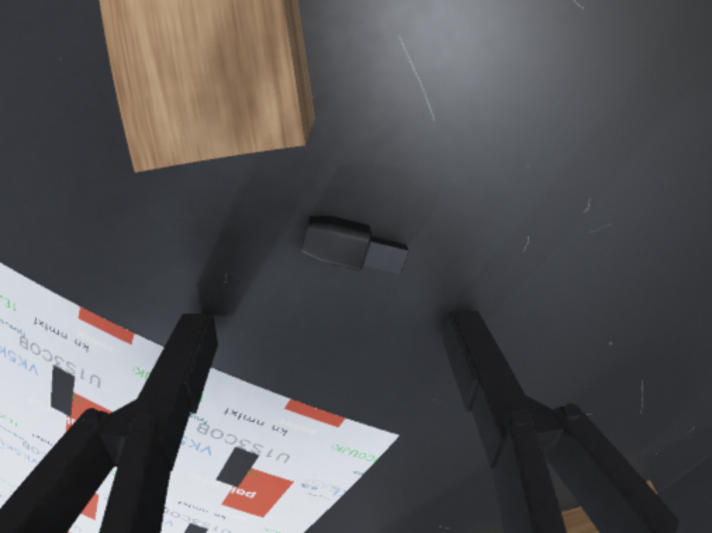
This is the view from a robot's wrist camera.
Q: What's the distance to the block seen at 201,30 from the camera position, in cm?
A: Close to 7.4 centimetres.
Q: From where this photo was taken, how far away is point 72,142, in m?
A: It's about 0.118 metres away.
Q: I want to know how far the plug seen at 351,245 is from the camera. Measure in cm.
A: About 12.6 centimetres.
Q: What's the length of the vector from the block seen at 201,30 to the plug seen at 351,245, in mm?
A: Around 71 millimetres.
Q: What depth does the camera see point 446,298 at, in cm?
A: That's 14.8 centimetres.
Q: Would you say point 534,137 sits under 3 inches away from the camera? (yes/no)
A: no
